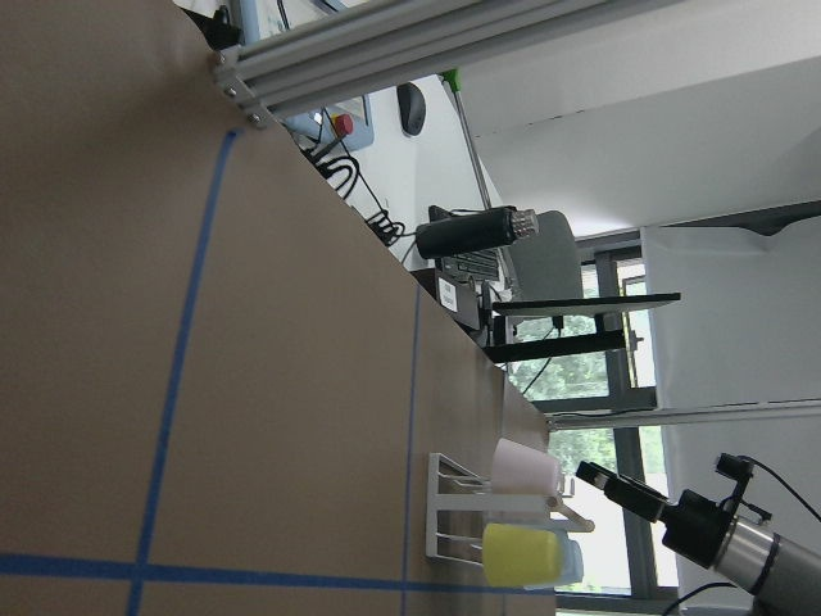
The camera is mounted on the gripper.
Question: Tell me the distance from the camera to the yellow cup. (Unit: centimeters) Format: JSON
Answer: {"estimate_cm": 74.2}

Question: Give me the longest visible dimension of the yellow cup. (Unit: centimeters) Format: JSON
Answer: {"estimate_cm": 9.7}

